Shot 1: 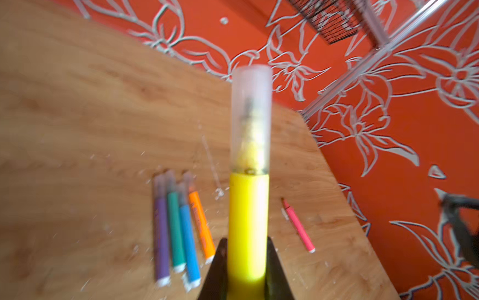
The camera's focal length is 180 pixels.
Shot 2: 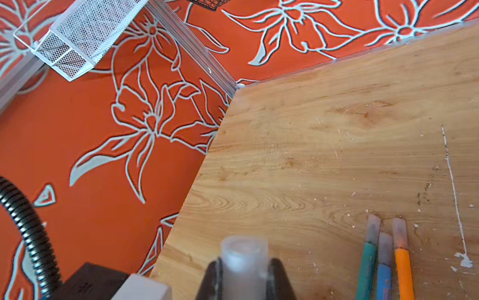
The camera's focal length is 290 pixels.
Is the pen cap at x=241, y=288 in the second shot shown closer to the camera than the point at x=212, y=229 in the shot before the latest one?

yes

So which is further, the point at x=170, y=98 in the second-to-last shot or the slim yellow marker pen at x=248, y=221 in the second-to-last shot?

the point at x=170, y=98 in the second-to-last shot

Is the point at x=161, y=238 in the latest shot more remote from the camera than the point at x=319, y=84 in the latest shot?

yes

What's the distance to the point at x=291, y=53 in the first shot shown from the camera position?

approx. 62.8 cm

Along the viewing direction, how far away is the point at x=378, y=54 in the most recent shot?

approx. 55.8 cm

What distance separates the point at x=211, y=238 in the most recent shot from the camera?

approx. 60.2 cm

